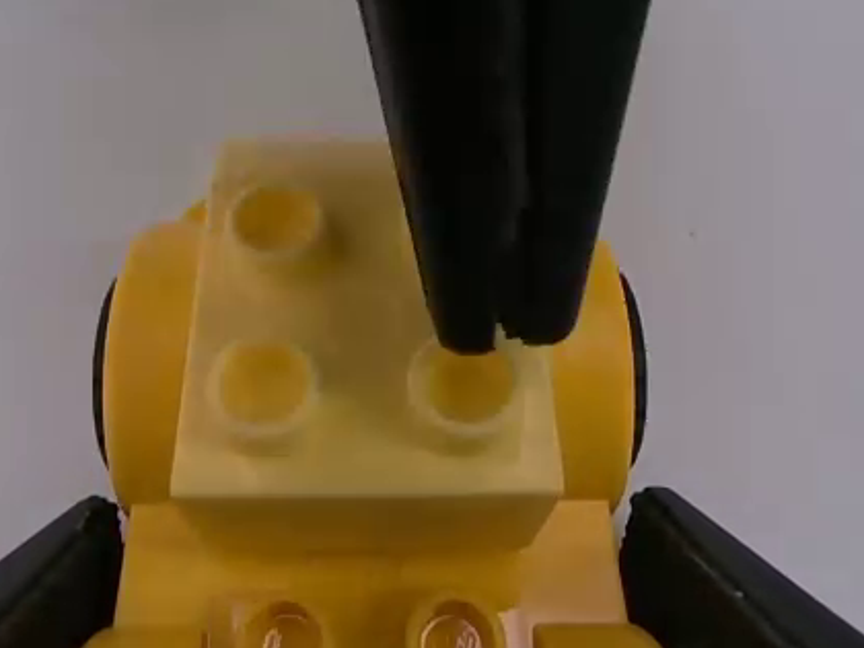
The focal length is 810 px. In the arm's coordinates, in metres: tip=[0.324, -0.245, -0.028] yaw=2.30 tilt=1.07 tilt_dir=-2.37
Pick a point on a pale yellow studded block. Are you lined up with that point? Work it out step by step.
Pale yellow studded block: pixel (336, 468)
Going straight down, the gripper lands at: (377, 539)
Gap right in the image ~ -0.002 m
Gap up in the image ~ -0.004 m
Image right, in the arm's axes = (cos(yaw), sin(yaw)) = (cos(2.30), sin(2.30)) = (-0.666, 0.746)
Image up, in the arm's axes = (-sin(yaw), cos(yaw)) = (-0.746, -0.666)
Move = gap right * image right + gap up * image up = -0.002 * (-0.666, 0.746) + (-0.004) * (-0.746, -0.666) = (0.004, 0.001) m
Goal = tip + move = (0.324, -0.245) + (0.004, 0.001) = (0.328, -0.244) m
Distance to move = sqrt(0.004**2 + 0.001**2) = 0.004 m
Lined up (within 0.02 m)? 0.004 < 0.02, so yes
